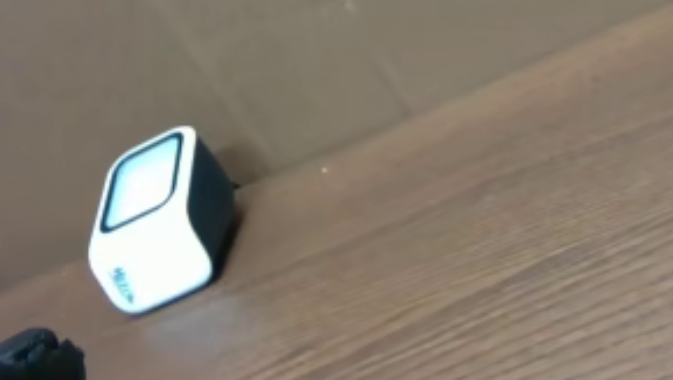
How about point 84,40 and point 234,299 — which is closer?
point 234,299

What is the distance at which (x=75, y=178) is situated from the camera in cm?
79.0

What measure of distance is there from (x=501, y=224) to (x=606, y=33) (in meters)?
0.23

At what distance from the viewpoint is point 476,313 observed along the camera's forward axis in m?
0.41

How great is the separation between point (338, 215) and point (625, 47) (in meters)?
0.26

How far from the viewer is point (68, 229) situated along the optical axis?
32.69 inches

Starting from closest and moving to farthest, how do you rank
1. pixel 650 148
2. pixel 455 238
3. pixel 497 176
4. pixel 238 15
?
pixel 650 148 → pixel 455 238 → pixel 497 176 → pixel 238 15

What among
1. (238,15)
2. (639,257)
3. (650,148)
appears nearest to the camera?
(639,257)

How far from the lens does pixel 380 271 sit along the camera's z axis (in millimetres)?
492

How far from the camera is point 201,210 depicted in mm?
621

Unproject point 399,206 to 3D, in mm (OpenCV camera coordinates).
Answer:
(47, 11, 546)

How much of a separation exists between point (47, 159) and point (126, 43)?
6.46 inches

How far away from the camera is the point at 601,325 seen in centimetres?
34.7

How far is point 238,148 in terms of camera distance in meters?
0.73

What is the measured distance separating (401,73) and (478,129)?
10.5cm

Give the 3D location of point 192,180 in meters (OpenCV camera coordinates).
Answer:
(-0.108, -0.009, 0.618)

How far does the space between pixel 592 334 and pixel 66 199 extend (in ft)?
1.97

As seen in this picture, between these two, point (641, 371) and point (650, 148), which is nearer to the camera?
point (641, 371)

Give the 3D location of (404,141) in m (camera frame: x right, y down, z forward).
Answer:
(0.058, -0.041, 0.630)

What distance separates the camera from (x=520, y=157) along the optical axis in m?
0.51

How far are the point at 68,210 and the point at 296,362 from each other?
17.04 inches

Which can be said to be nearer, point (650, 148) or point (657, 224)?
point (657, 224)

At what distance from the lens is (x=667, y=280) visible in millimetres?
344
